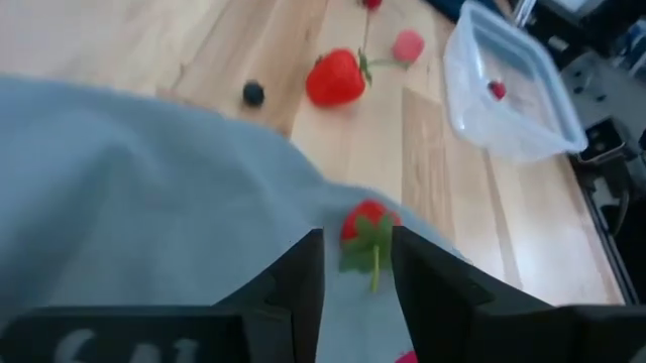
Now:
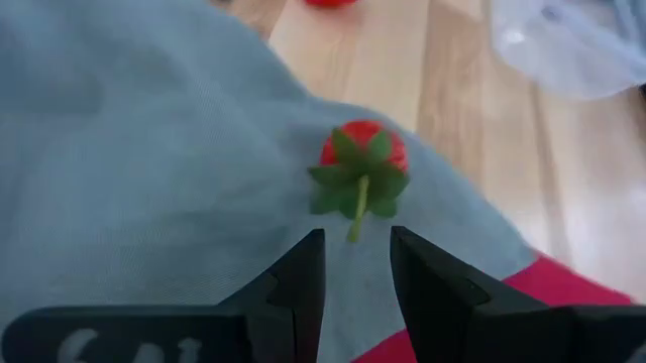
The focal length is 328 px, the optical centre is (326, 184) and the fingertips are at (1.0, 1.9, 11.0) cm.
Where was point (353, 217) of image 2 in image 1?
[371, 274]
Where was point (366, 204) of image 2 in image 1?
[379, 264]
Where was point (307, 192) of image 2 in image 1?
[333, 256]
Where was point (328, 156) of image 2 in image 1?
[349, 232]
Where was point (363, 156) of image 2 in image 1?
[374, 230]
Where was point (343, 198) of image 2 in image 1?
[361, 260]
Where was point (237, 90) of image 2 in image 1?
[279, 182]
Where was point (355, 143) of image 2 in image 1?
[368, 221]
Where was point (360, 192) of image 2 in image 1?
[375, 257]
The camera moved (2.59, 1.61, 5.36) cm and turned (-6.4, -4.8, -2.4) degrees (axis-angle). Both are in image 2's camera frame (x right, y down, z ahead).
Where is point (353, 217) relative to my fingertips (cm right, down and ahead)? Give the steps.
In image 1: (371, 274)
Lens distortion: small
Without the rotation = (371, 274) rotated by (6.4, 4.8, 2.4) degrees = (395, 239)
Shift in x = 395 − 353 = 42 px
Pixels from centre = 395 − 326 = 69 px
Depth = (focal length × move right − pixels from centre × move ahead) / shift = (328 × 2.59 − 69 × 5.36) / 42 = (849.52 − 369.84) / 42 = 479.68 / 42 = 11.4 cm
Right of the camera = (x − centre x) × depth / focal length = (353 − 326) × 11.4 / 328 = 0.9 cm
Down from the camera = (y − centre y) × depth / focal length = (217 − 184) × 11.4 / 328 = 1.1 cm
From the fingertips = (right, down, depth) − fingertips = (0.9, 1.1, 11.4) − (1.0, 1.9, 11.0) = (-0.1, -0.8, 0.4) cm
If I closed now, would that point be between the fingertips? maybe
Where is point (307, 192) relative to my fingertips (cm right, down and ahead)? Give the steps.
In image 1: (333, 256)
Lens distortion: small
Without the rotation = (333, 256) rotated by (6.4, 4.8, 2.4) degrees = (358, 219)
Shift in x = 358 − 307 = 51 px
Pixels from centre = 358 − 326 = 32 px
Depth = (focal length × move right − pixels from centre × move ahead) / shift = (328 × 2.59 − 32 × 5.36) / 51 = (849.52 − 171.52) / 51 = 678 / 51 = 13.3 cm
Right of the camera = (x − centre x) × depth / focal length = (307 − 326) × 13.3 / 328 = -0.8 cm
Down from the camera = (y − centre y) × depth / focal length = (192 − 184) × 13.3 / 328 = 0.3 cm
From the fingertips = (right, down, depth) − fingertips = (-0.8, 0.3, 13.3) − (1.0, 1.9, 11.0) = (-1.8, -1.6, 2.3) cm
If I closed now, would that point be between the fingertips? no
